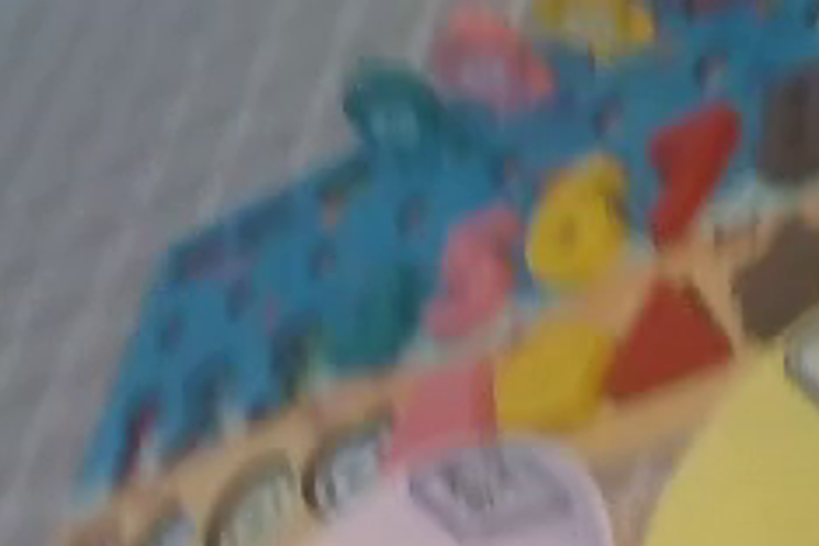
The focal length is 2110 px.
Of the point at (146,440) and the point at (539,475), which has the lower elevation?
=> the point at (146,440)
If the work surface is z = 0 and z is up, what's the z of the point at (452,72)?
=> roughly 0.026 metres
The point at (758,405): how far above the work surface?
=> roughly 0.041 metres
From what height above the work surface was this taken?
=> roughly 0.297 metres
